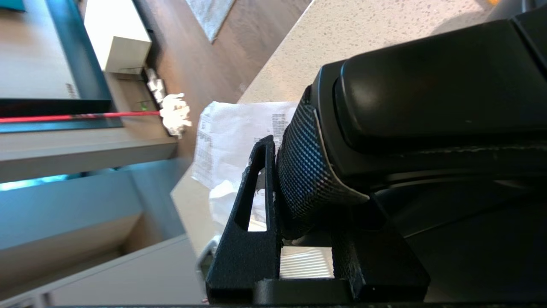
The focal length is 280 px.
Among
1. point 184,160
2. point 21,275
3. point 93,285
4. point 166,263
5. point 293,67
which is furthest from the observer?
point 21,275

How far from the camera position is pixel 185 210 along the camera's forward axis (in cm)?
77.7

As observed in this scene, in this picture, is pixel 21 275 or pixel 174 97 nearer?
pixel 174 97

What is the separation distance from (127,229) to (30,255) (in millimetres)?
898

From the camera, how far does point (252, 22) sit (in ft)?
5.666

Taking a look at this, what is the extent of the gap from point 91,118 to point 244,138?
6.870 ft

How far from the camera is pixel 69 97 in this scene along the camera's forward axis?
2.115 m

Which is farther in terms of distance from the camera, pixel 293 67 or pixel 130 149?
pixel 130 149

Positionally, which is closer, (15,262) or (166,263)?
(166,263)

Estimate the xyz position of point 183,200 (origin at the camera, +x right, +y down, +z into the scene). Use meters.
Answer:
(-0.253, 0.125, 0.778)

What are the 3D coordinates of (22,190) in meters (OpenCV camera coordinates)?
(-2.394, 0.323, 2.620)

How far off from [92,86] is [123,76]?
11.63 inches

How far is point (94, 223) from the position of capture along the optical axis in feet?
9.381

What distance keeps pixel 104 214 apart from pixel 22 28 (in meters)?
1.826

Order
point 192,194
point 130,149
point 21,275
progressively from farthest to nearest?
point 21,275 → point 130,149 → point 192,194

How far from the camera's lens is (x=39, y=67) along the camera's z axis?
2092mm

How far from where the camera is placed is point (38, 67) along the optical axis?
6.850 feet

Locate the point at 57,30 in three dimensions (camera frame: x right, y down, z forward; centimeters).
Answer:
(-186.7, -109.1, 237.0)

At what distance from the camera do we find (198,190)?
0.716m

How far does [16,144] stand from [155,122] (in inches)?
37.71

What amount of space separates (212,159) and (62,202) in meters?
2.960

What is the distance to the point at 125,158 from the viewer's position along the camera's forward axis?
2.263 metres

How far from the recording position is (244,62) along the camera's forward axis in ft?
5.991
